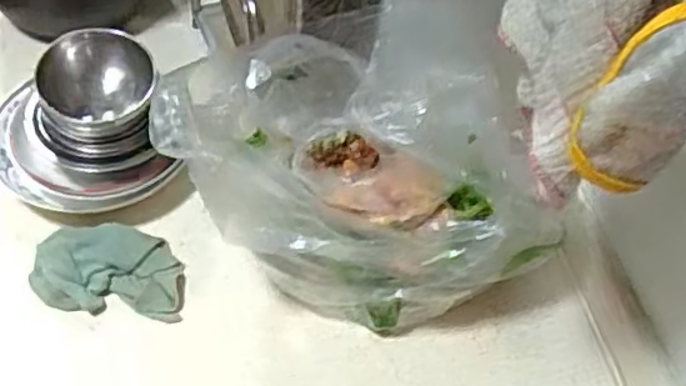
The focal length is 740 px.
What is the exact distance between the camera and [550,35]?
42.2cm

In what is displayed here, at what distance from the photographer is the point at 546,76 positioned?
1.407ft

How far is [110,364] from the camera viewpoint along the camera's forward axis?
2.040 feet

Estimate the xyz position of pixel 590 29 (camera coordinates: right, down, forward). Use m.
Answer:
(0.120, -0.080, 0.399)

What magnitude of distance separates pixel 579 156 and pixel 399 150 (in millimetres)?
205

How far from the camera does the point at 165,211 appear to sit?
72.7 cm

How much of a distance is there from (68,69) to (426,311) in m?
0.397

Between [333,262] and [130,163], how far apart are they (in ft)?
0.705

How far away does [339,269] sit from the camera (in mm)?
630

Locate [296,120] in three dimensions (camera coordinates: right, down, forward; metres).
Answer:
(-0.045, -0.068, 0.703)

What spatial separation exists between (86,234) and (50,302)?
0.245ft

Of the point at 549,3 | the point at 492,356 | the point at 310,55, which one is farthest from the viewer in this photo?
the point at 492,356

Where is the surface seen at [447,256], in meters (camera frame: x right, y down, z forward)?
(0.081, 0.052, 0.611)

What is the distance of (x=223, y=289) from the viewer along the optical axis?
686 mm

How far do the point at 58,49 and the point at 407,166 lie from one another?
0.336 m

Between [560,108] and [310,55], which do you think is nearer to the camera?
[560,108]

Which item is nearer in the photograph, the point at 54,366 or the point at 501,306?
the point at 54,366

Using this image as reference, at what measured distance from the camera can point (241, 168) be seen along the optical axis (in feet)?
1.903

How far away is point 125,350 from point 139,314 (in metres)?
0.037

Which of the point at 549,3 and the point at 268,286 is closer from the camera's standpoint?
the point at 549,3

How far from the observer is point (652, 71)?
1.190 feet

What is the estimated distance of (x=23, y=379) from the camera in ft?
1.986

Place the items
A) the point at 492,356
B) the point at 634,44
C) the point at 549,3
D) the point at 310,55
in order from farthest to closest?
the point at 492,356
the point at 310,55
the point at 549,3
the point at 634,44
